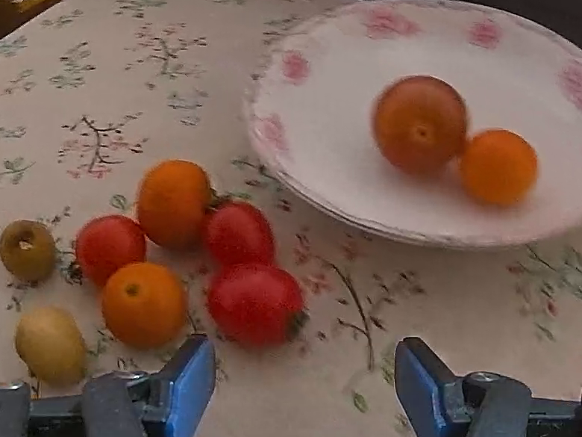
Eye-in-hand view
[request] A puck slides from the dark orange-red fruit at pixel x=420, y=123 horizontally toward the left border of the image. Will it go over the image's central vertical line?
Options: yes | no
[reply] yes
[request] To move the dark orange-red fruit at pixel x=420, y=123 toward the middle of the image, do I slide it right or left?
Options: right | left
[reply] left
